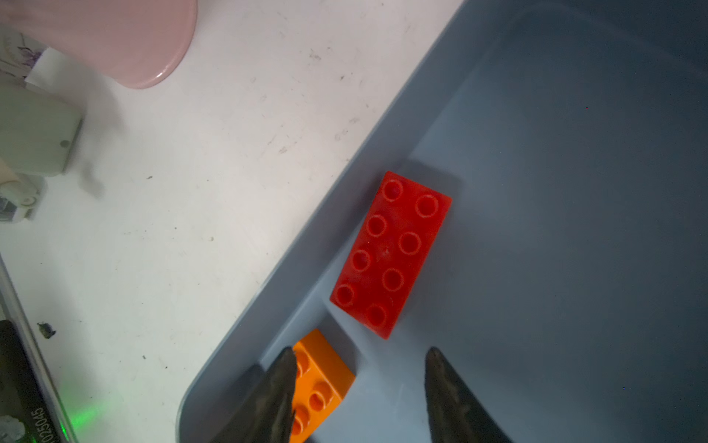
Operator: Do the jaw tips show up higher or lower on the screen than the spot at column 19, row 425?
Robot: higher
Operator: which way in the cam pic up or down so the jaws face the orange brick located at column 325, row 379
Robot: down
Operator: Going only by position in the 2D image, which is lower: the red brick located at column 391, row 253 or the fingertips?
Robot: the fingertips
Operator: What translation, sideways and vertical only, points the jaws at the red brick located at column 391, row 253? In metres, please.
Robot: 0.015m to the right; 0.025m up
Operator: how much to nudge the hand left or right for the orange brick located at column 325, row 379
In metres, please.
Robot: 0.015m to the left
